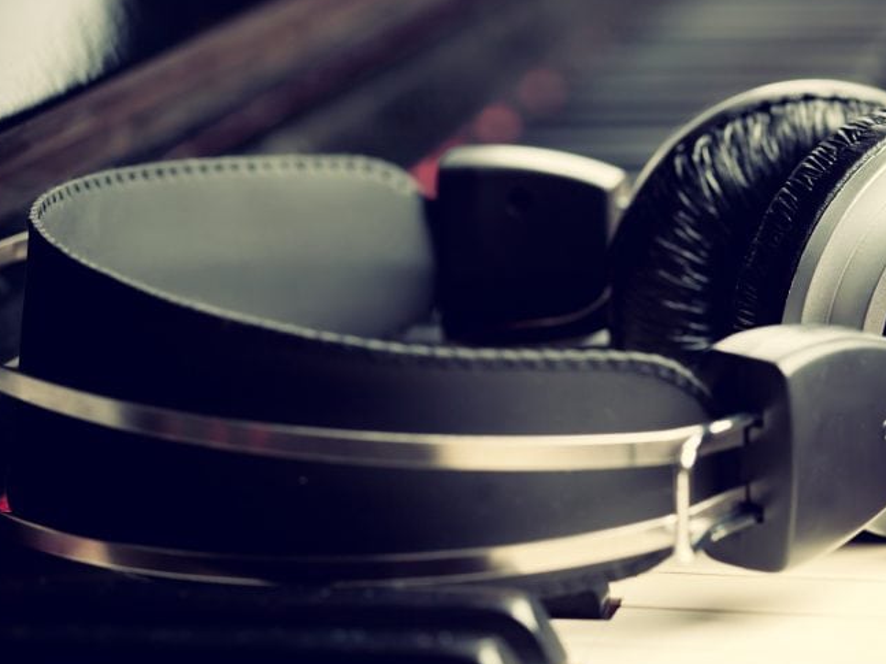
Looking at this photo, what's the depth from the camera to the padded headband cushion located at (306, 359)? approx. 36.7 cm
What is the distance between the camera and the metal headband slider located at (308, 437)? approx. 36.9 cm
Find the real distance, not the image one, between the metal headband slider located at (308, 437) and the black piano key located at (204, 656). approx. 3.6 cm
